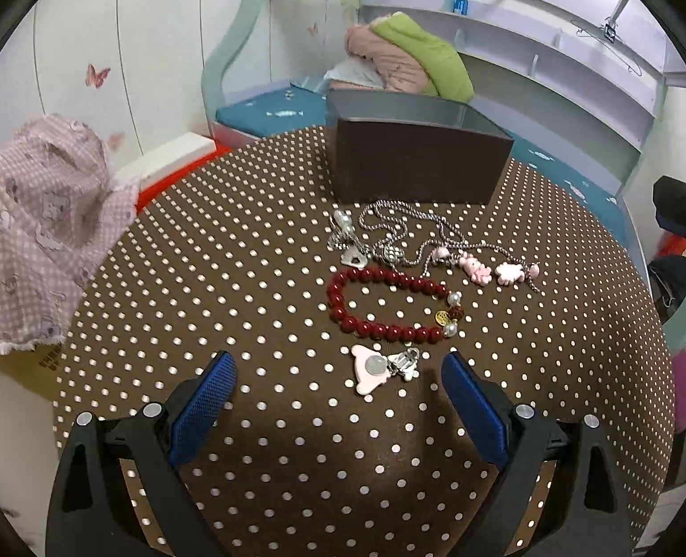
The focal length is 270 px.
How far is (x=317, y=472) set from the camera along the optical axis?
94 millimetres

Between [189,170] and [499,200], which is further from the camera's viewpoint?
[189,170]

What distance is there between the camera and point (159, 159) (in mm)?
880

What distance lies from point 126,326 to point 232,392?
86 millimetres

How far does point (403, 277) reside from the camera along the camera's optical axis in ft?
0.506

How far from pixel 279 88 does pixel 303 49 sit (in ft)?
1.019

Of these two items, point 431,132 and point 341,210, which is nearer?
point 431,132

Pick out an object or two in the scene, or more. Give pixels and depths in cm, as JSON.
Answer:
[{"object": "box", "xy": [416, 170], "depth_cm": 18.4}, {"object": "desk", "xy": [204, 259], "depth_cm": 16.5}, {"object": "pink clip", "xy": [372, 374], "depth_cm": 12.0}]

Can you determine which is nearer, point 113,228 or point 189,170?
point 113,228

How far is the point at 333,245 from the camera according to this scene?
17.3cm

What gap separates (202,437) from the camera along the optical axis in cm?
7.3

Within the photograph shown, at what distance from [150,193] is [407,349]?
3.598 feet

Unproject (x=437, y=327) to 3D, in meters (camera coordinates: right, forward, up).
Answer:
(0.052, 0.142, -0.027)

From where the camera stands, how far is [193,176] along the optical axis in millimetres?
227

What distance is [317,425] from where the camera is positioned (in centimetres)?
10.8

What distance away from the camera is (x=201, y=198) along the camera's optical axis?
20.3cm

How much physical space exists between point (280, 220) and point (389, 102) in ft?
0.512

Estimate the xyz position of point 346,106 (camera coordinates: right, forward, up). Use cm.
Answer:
(0.3, 21.7, 15.9)
